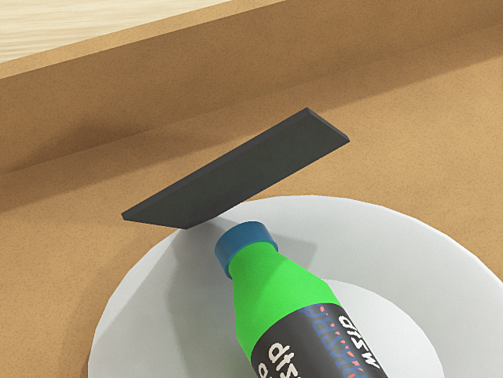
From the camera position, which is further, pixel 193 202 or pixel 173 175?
pixel 173 175

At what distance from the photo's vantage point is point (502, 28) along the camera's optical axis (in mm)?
742

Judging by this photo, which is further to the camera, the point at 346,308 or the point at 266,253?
the point at 346,308

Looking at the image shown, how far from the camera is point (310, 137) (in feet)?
1.752

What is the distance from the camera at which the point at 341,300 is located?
0.584 meters

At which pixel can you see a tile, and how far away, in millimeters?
[240, 172], 534 millimeters

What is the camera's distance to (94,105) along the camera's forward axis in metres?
0.634

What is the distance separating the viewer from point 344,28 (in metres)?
0.681

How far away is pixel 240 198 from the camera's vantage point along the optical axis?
1.925 feet

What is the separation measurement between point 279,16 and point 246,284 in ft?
0.618

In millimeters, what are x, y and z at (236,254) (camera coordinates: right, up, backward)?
(-7, -33, -551)

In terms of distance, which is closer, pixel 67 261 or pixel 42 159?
pixel 67 261

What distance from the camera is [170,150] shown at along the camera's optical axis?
0.658m

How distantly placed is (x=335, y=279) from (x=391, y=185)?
8.1 cm

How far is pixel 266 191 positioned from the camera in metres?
0.639

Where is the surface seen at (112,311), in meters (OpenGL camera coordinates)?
(-0.070, -0.062, -0.560)

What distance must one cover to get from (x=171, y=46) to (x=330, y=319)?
0.202 meters

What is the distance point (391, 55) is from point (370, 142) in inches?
3.13
